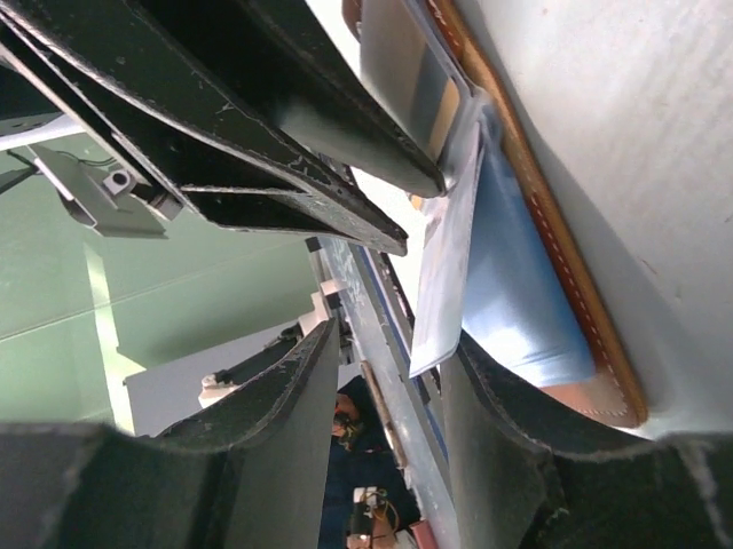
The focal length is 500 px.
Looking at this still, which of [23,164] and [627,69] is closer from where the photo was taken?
[627,69]

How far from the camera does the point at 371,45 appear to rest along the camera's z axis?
7.06 inches

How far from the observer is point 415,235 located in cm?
25.3

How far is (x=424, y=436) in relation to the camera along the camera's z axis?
1.389 ft

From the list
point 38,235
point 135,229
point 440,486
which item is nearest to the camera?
point 440,486

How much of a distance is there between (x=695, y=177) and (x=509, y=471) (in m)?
0.054

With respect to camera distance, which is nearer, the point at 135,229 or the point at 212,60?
the point at 212,60

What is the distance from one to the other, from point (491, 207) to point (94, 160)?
1.024 metres

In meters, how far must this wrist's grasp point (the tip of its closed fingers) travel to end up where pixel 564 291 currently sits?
0.054

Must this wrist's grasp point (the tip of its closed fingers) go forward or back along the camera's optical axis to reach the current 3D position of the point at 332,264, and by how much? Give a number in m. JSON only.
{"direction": "forward", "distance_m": 0.662}

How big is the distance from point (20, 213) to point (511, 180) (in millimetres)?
1567

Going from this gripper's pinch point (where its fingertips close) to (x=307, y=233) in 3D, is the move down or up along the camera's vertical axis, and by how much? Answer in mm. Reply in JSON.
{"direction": "up", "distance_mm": 31}

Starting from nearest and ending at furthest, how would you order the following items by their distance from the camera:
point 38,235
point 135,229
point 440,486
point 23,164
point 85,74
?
point 85,74 < point 440,486 < point 23,164 < point 135,229 < point 38,235

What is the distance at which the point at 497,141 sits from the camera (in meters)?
0.124

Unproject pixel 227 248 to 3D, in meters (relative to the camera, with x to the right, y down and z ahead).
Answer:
(-0.477, -0.088, 1.731)

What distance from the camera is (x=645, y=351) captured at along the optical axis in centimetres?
10.1

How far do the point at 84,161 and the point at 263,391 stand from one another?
1.032m

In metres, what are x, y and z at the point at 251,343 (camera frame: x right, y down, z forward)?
(-0.493, 0.299, 2.160)

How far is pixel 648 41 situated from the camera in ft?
0.247

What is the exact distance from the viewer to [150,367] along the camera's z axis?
2161 millimetres

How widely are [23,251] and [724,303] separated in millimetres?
1727

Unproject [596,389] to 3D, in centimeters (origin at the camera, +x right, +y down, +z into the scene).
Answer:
(5.6, 2.8, 11.7)

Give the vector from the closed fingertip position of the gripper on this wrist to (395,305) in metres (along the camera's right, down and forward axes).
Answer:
(0.015, 0.007, 0.218)

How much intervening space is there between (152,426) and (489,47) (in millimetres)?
2211

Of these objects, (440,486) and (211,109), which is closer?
(211,109)

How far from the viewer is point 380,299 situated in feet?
1.362

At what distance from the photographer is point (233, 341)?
2183 mm
